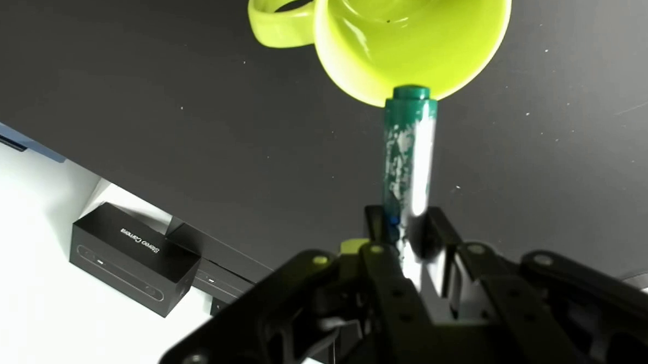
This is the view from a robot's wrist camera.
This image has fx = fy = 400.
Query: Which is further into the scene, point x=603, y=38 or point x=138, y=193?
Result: point x=138, y=193
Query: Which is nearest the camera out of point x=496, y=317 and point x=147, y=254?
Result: point x=496, y=317
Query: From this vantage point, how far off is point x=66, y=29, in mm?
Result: 282mm
